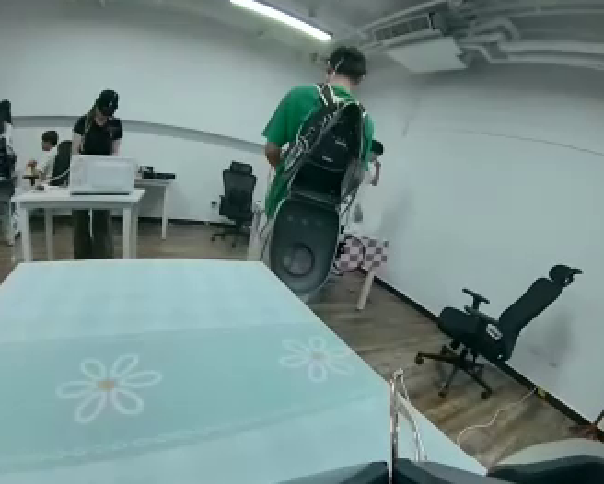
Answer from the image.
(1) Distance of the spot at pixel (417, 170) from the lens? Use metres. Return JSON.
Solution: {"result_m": 3.4}
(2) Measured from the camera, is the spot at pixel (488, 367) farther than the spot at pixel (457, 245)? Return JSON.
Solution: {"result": false}
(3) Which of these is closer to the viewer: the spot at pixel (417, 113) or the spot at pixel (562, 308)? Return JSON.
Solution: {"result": "spot at pixel (562, 308)"}
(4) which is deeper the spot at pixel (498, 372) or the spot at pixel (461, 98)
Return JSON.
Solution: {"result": "spot at pixel (461, 98)"}
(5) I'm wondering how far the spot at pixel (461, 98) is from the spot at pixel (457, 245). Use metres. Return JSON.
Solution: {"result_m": 1.8}
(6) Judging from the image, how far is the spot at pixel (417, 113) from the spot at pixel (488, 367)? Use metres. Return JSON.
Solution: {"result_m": 3.3}
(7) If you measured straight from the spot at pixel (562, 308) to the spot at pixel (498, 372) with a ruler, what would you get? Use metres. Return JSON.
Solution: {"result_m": 0.8}
